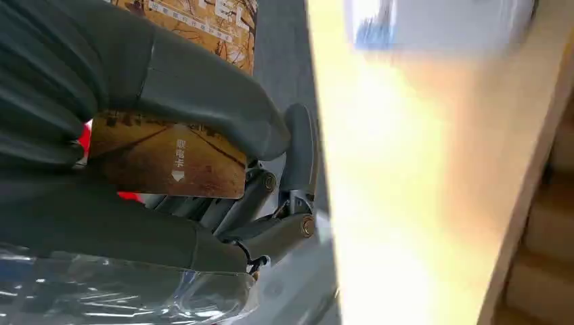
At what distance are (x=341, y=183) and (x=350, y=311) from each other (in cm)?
23.2

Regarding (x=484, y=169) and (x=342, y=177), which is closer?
(x=484, y=169)

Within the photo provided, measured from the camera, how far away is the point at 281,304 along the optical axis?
4.229ft

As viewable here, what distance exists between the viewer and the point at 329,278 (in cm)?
154.3

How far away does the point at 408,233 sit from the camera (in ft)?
0.862

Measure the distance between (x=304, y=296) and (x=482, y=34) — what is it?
1.428 m

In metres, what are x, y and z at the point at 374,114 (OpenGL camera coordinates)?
(0.066, 0.038, -0.221)

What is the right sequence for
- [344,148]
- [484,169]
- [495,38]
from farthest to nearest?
1. [344,148]
2. [484,169]
3. [495,38]

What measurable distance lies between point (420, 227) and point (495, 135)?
105 millimetres

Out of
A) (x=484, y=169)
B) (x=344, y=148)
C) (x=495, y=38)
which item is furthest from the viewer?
(x=344, y=148)

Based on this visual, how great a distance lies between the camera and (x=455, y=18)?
134 millimetres

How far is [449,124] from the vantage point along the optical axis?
0.619ft

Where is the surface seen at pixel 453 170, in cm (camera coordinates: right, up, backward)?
(11.6, -0.4, -20.3)

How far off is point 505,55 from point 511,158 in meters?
0.062

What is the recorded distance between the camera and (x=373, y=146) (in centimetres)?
23.7

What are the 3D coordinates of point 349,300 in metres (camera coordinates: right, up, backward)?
(0.085, -0.185, -0.398)

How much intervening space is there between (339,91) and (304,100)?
3.877 ft

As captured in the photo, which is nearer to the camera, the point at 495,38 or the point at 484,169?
the point at 495,38

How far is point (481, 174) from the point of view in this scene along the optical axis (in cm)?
19.2

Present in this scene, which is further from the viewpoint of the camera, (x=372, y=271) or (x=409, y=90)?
(x=372, y=271)

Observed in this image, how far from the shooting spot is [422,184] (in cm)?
22.5

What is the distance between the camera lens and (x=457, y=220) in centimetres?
22.1

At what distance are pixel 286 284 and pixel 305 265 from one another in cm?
13.7
